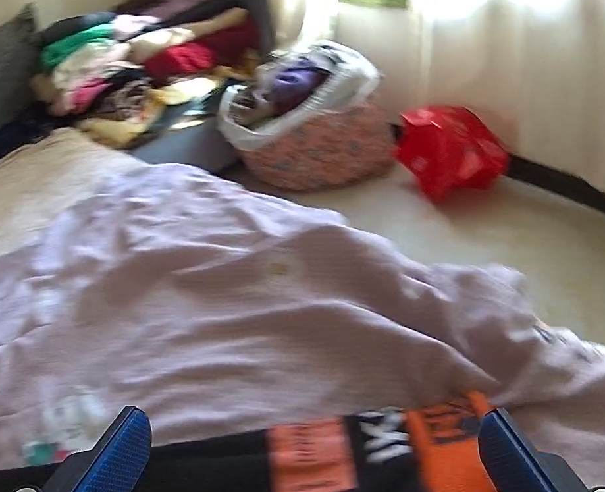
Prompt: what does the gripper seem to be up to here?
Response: it looks like it's handling or sorting clothes on a bed.

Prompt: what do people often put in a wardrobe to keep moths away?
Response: cedar blocks or lavender sachets

Prompt: Let me know whether the laundry basket near column 313, row 132 is farther from the camera than 3 meters. Yes or no?
Response: No.

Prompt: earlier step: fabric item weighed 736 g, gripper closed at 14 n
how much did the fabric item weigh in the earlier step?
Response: it weighed 736 g.

Prompt: Give the depth of point column 87, row 477 relative to the camera.
Response: ~0.071 meters.

Prompt: Where along the depth axis is the spot near column 464, row 474, counting from the camera?
Response: ~0.156 meters.

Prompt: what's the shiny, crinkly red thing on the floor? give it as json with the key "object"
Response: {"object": "plastic bag"}

Prompt: Find the depth of the red bag near column 451, row 151.
Response: ~1.167 meters.

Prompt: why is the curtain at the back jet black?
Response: it isn't, it's a pale cream colour

